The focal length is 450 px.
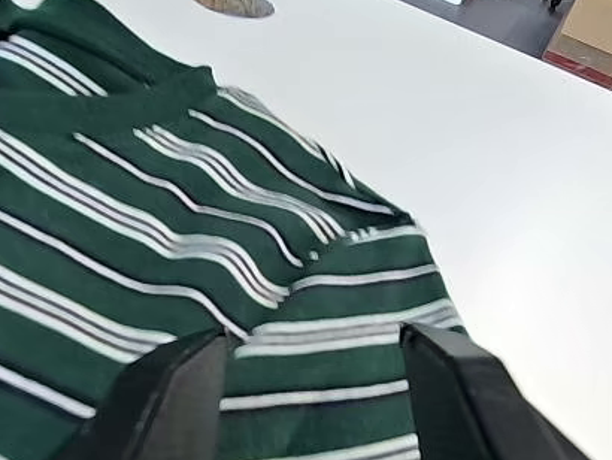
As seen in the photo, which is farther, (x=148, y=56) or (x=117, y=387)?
(x=148, y=56)

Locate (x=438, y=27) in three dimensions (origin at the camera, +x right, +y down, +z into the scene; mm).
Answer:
(108, -163, 384)

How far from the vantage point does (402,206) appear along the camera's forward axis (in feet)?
0.736

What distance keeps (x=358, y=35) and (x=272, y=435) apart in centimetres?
31.0

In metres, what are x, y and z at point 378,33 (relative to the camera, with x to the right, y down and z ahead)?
(0.056, -0.147, 0.360)

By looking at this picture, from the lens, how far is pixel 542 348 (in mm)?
175

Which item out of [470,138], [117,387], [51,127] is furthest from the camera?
[470,138]

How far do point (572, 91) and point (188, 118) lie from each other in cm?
29.2

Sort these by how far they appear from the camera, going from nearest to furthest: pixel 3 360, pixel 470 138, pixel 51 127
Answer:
pixel 3 360
pixel 51 127
pixel 470 138

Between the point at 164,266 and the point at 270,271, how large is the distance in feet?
0.118

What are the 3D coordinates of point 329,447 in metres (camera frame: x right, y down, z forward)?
(0.006, 0.060, 0.119)

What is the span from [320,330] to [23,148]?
12.8 cm

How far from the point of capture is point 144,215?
6.75 inches

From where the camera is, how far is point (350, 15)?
1.221 feet

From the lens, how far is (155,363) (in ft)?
0.251

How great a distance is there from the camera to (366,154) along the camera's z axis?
0.820 feet

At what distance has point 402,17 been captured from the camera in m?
0.387

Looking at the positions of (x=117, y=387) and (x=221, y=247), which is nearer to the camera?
(x=117, y=387)

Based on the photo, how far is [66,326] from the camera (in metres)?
0.134

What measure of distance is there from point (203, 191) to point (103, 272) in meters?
0.054

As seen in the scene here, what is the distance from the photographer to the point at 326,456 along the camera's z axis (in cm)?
11.7

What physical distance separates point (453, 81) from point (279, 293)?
0.792 feet

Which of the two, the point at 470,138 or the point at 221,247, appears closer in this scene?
the point at 221,247
